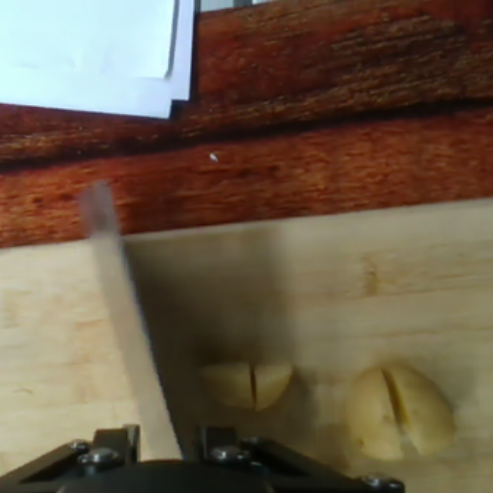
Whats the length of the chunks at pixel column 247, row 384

About 0.038m

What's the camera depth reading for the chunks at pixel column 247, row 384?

About 0.306m

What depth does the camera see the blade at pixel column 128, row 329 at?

About 0.315m

